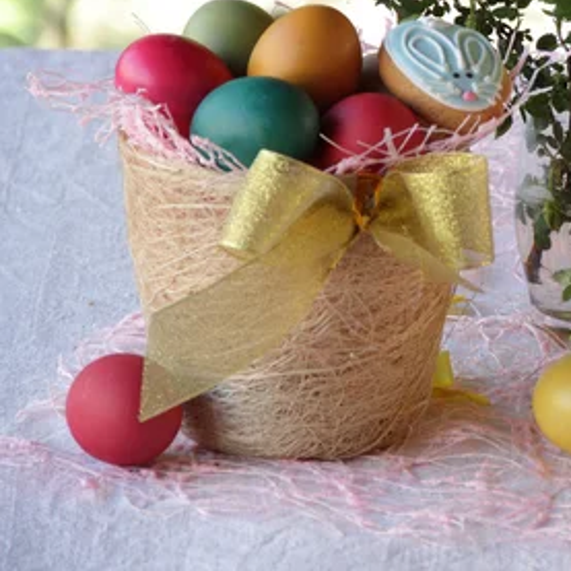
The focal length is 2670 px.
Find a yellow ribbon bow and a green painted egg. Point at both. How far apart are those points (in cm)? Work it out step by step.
Yellow ribbon bow: at (306, 254), depth ≈ 105.2 cm
Green painted egg: at (258, 118), depth ≈ 103.8 cm
Difference in the image plane ≈ 5.6 cm
Depth difference = 105.2 − 103.8 = 1.4 cm
Straight-line distance = √(difference in the image plane² + depth difference²) = √(5.6² + 1.4²) = 5.8 cm
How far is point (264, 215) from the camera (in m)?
1.029
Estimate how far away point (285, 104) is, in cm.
104.4
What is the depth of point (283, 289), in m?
1.054
